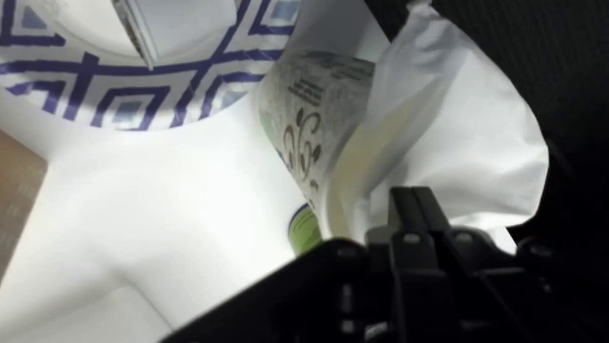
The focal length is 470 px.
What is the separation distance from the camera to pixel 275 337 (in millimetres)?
95

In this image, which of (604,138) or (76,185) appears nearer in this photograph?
(76,185)

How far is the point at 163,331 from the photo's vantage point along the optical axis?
12.14 inches

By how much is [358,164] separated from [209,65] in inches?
4.14

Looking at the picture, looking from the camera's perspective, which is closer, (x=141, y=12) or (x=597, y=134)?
(x=141, y=12)

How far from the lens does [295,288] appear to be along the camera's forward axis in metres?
0.105

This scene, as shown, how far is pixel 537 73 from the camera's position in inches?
50.62

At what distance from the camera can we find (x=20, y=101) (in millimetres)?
235

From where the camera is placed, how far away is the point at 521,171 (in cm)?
16.7

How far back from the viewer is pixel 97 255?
287 mm

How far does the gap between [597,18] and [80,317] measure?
57.02 inches

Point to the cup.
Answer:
(311,121)

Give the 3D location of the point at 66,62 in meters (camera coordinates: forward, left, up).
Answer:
(0.217, 0.108, 0.050)

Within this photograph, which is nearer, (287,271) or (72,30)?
(287,271)

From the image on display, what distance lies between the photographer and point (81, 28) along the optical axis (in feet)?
0.737

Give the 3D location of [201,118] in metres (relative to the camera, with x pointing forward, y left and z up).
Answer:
(0.227, 0.050, 0.026)

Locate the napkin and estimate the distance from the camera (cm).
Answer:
(479,140), 16.3 cm

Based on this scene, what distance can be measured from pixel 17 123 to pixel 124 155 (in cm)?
5.2

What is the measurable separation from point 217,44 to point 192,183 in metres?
0.087
